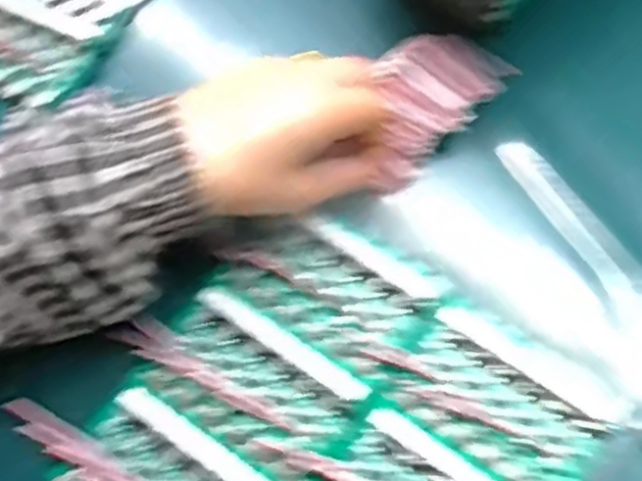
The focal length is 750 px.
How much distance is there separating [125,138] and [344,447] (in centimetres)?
17.7

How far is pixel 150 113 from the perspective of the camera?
0.345 meters

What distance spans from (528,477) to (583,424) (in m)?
0.038

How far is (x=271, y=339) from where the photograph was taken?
0.389 m

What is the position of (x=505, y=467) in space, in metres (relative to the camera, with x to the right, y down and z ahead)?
(0.091, 0.112, 0.358)

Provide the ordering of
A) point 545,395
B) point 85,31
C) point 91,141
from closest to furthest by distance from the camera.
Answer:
point 91,141
point 545,395
point 85,31

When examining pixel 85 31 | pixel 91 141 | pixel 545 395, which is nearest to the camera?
pixel 91 141

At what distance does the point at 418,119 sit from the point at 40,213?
193 mm

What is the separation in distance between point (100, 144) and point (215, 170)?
0.157 ft

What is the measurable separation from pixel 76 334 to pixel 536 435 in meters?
0.230

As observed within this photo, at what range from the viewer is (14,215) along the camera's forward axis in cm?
32.3

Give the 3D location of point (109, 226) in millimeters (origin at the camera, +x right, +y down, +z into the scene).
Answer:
(-88, -6, 331)

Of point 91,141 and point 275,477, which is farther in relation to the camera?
point 275,477

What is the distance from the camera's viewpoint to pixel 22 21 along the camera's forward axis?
0.463m

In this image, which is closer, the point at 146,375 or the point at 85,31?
the point at 146,375

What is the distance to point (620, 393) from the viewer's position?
0.368m

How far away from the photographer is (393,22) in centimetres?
50.8

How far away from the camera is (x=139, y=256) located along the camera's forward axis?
1.150 ft

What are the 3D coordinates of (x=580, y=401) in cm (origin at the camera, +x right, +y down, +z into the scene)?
(13.1, 8.1, 36.2)

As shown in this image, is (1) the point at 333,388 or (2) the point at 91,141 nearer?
(2) the point at 91,141

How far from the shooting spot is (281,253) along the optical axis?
40.6 cm

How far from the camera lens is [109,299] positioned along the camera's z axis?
1.160 feet
